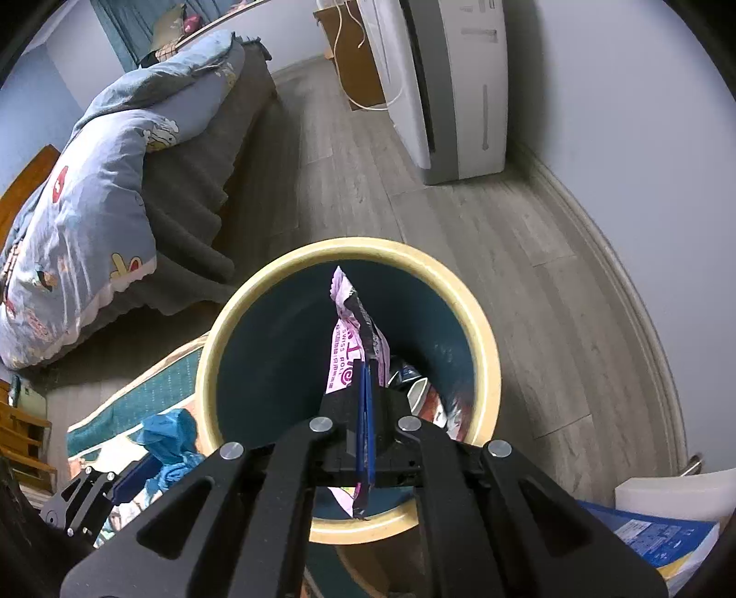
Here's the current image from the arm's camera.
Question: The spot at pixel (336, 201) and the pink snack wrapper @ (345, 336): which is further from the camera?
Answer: It would be the spot at pixel (336, 201).

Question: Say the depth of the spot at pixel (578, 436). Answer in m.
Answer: The depth is 0.320m.

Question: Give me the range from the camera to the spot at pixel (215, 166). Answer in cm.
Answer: I'd estimate 62.6cm.

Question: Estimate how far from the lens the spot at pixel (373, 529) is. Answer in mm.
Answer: Depth: 141mm.

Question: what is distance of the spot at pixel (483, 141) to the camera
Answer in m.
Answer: It's roughly 0.552m from the lens.

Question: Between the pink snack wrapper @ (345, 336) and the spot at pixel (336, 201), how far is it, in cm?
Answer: Close to 63.2cm.

